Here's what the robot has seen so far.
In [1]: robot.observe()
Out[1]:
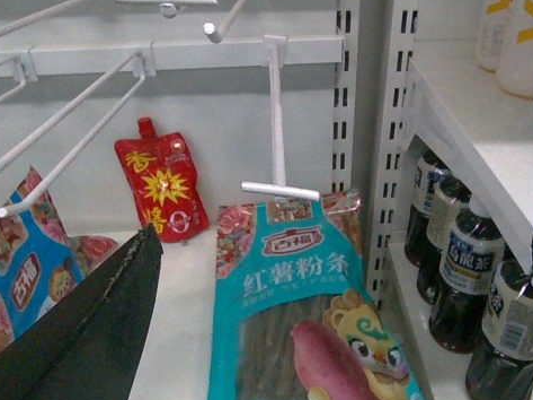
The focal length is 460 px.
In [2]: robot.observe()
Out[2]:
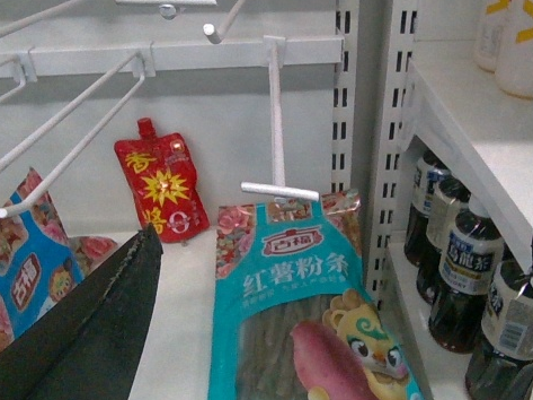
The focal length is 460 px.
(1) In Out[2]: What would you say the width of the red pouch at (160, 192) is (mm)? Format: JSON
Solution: {"value_mm": 91}
